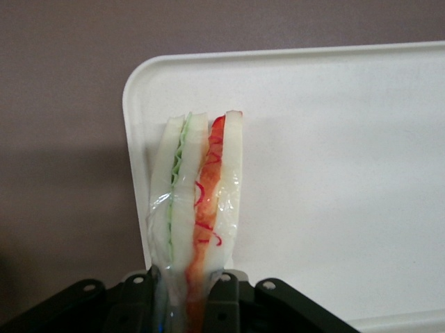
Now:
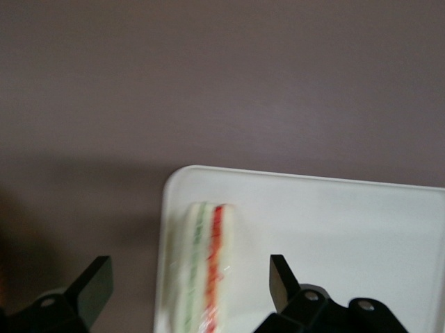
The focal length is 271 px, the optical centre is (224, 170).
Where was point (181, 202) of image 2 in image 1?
[153, 122]
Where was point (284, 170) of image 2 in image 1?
[302, 44]
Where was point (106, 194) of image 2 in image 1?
[38, 129]
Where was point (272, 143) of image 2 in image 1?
[277, 2]
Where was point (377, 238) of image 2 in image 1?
out of view
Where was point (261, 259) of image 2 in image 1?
[287, 188]
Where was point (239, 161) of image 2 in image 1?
[230, 42]
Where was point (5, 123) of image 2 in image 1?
out of view
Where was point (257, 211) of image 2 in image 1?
[271, 117]
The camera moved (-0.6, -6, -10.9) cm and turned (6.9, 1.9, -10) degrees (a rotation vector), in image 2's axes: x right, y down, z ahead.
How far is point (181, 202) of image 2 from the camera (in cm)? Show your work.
In image 1: (153, 122)
Lens distortion: small
With the camera's turn undone = (153, 122) rotated by (-6.9, -1.9, 10) degrees = (151, 142)
Shift in y = 142 - 202 = -60 px
Pixels from centre = 142 - 170 = -28 px
Depth = (focal length * move down - pixels from centre * move ahead) / shift = (271 * (-6) - (-28) * (-10.9)) / (-60) = (-1626 - 305.2) / (-60) = -1931.2 / (-60) = 32.2 cm
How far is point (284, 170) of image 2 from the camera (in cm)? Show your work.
In image 1: (302, 44)
Lens distortion: small
With the camera's turn undone = (302, 44) rotated by (-6.9, -1.9, 10) degrees = (306, 96)
Shift in y = 96 - 170 = -74 px
Pixels from centre = 96 - 170 = -74 px
Depth = (focal length * move down - pixels from centre * move ahead) / shift = (271 * (-6) - (-74) * (-10.9)) / (-74) = (-1626 - 806.6) / (-74) = -2432.6 / (-74) = 32.9 cm
